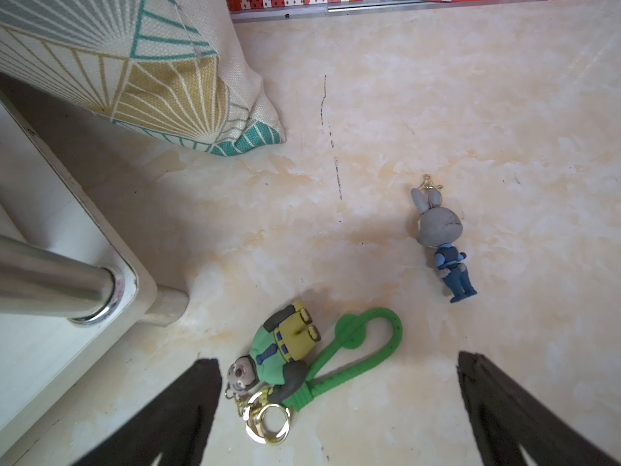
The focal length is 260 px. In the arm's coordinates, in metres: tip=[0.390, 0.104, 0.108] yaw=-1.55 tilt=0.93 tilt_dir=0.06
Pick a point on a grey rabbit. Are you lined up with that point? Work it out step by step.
Grey rabbit: at (439, 224)
Spot straight below the gripper: (346, 374)
Error right in the image ≈ 0.069 m
Error up in the image ≈ 0.092 m
Image right, in the arm's axes = (cos(yaw), sin(yaw)) = (cos(-1.55), sin(-1.55)) = (0.021, -1.000)
Image up, in the arm's axes = (-sin(yaw), cos(yaw)) = (1.000, 0.021)
Move = error right × image right + error up × image up = 0.069 × (0.021, -1.000) + 0.092 × (1.000, 0.021) = (0.093, -0.067) m
New position = tip + move = (0.390, 0.104) + (0.093, -0.067) = (0.483, 0.037) m
Length of the move = √(0.093² + (-0.067)²) = 0.115 m
Lined up (within 0.02 m)? 0.115 ≥ 0.02, so no
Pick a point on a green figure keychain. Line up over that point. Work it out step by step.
Green figure keychain: at (253, 408)
Spot straight below the gripper: (346, 374)
Error right in the image ≈ -0.061 m
Error up in the image ≈ -0.020 m
Image right, in the arm's axes = (cos(yaw), sin(yaw)) = (cos(-1.55), sin(-1.55)) = (0.021, -1.000)
Image up, in the arm's axes = (-sin(yaw), cos(yaw)) = (1.000, 0.021)
Move = error right × image right + error up × image up = -0.061 × (0.021, -1.000) + (-0.020) × (1.000, 0.021) = (-0.021, 0.061) m
New position = tip + move = (0.390, 0.104) + (-0.021, 0.061) = (0.369, 0.165) m
Length of the move = √((-0.021)² + 0.061²) = 0.065 m
Lined up to begin with (within 0.02 m)? 0.065 ≥ 0.02, so no
